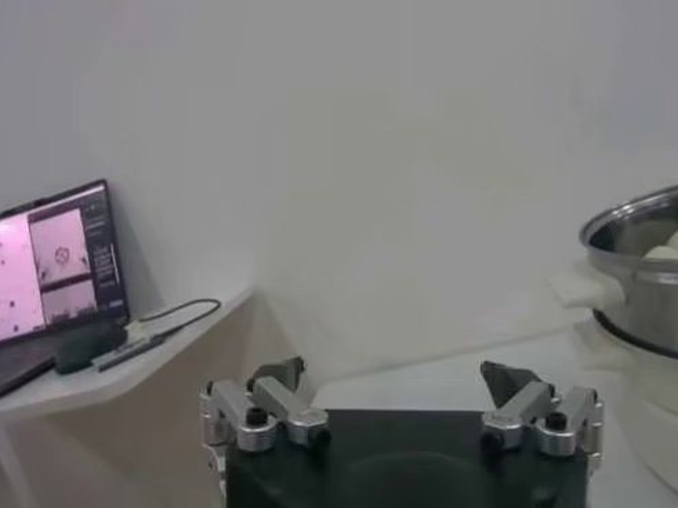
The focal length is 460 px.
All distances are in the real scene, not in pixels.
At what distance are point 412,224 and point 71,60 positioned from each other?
0.664 metres

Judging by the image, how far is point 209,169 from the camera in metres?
0.800

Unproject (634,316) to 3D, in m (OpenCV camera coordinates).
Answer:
(0.231, 0.049, 0.335)

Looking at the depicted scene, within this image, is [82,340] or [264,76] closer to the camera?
[82,340]

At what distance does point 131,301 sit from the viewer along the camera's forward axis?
88.9cm

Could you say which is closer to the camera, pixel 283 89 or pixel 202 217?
pixel 283 89

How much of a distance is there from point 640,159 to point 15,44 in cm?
106.3

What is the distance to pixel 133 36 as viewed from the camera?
793 millimetres

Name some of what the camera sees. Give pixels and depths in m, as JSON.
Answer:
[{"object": "laptop", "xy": [37, 261], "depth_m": 0.878}]

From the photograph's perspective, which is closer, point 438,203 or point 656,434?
point 656,434

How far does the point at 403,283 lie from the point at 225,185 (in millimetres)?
347

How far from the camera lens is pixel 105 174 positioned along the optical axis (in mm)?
856

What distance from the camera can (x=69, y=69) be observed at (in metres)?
0.836

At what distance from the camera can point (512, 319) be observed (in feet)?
2.330

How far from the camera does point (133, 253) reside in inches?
34.28

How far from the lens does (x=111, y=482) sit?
0.995 metres

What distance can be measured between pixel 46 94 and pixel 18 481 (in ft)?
2.722

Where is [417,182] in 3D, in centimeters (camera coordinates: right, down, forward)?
(12.5, -11.2, 71.1)
